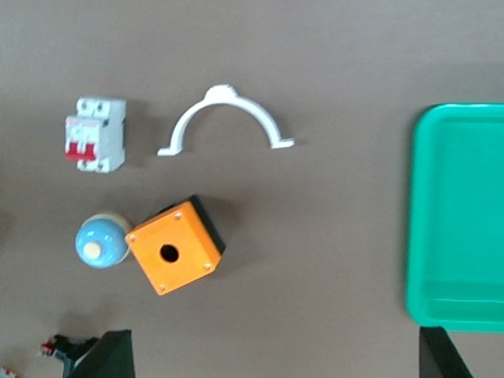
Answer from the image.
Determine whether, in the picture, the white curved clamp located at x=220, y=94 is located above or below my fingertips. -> above
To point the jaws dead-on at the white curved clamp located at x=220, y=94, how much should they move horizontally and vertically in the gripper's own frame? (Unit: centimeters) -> 8.2 centimeters left, 8.8 centimeters up
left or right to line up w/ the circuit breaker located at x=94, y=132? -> left
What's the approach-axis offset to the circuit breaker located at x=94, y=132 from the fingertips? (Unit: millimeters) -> 347 millimeters
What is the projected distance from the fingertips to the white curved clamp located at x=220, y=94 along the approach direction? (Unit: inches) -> 15.1 inches
